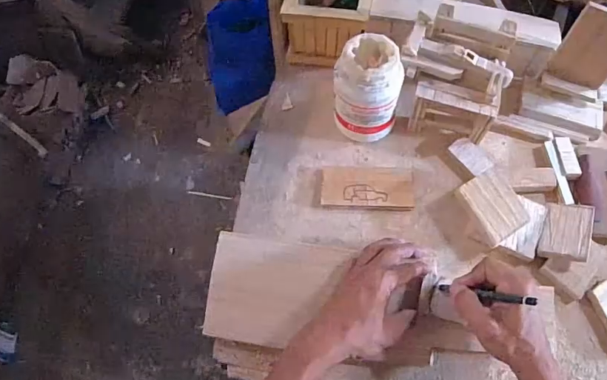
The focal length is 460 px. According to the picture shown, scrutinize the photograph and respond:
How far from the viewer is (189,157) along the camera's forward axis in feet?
5.265

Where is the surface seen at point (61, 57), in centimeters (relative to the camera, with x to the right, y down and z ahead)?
(-110.1, -55.6, 173.1)

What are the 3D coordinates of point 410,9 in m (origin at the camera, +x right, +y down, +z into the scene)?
(0.133, -0.247, 0.574)

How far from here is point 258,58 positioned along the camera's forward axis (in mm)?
748

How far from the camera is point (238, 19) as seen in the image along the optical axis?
70.4 centimetres

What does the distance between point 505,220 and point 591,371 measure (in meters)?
0.219

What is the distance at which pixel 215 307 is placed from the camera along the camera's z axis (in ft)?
1.641

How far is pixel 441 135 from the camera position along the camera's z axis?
0.570 m

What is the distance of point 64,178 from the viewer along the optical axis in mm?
1607

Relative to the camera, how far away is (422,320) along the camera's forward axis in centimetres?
46.8

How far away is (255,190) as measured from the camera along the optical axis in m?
0.561

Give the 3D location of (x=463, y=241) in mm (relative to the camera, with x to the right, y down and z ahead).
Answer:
(192, 62, 523)

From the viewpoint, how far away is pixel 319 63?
61.3 centimetres
